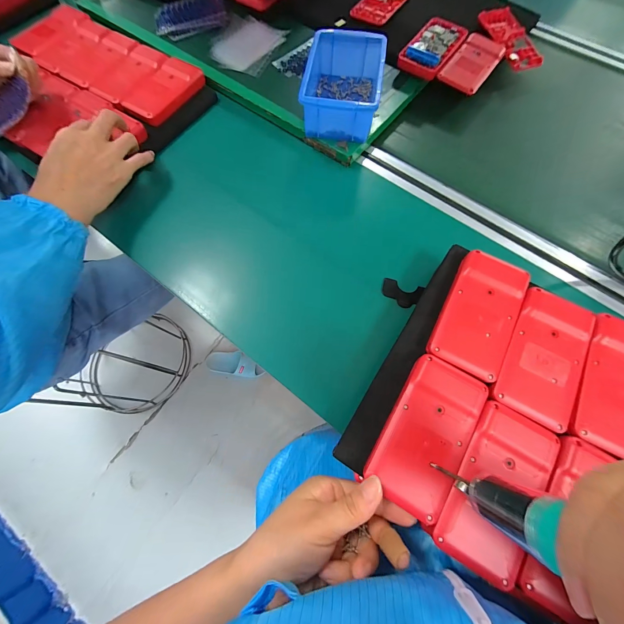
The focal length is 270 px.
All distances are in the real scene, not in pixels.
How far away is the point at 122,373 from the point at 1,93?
887 mm

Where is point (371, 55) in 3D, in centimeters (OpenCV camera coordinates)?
(8.4, -36.4, 38.3)

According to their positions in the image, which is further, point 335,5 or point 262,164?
point 335,5

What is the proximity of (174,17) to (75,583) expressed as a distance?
1.479m

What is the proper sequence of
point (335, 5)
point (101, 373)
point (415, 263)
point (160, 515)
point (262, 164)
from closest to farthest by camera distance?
point (415, 263), point (262, 164), point (335, 5), point (160, 515), point (101, 373)

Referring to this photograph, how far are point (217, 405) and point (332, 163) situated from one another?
0.892 meters

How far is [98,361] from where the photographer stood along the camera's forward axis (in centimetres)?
101.9

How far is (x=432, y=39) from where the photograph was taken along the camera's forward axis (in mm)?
423

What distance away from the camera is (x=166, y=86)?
404 millimetres

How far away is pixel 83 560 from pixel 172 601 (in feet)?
3.528

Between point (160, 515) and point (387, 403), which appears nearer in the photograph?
point (387, 403)

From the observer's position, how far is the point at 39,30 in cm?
44.5

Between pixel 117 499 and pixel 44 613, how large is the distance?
0.290 metres

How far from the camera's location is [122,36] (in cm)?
43.8

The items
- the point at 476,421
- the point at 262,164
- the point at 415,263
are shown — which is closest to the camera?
the point at 476,421

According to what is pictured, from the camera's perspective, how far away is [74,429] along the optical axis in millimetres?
1017

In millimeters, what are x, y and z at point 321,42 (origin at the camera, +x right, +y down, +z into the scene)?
(13, -377, 378)

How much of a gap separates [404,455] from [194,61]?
1.992 feet

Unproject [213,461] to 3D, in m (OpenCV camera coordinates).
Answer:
(-0.339, 0.515, 0.931)

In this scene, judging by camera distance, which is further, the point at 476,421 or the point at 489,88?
the point at 489,88

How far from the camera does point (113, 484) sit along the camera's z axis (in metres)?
0.903

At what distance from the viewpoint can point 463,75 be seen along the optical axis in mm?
400

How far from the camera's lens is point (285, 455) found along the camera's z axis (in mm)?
396
